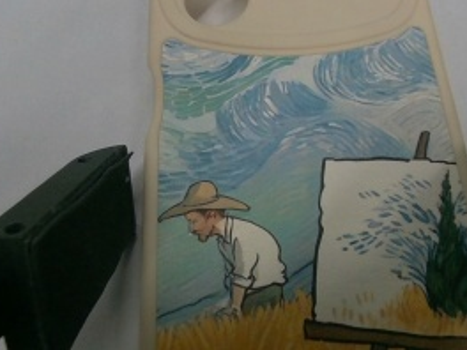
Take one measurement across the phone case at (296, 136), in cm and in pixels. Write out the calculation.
Actual size ≈ 7.8 cm
Edges: (148, 136), (460, 138)
Size in pixels = √((460 − 148)² + (138 − 136)²) = 312 px
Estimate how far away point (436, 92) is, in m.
0.10
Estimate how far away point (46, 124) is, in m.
0.11
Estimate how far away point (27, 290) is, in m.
0.06
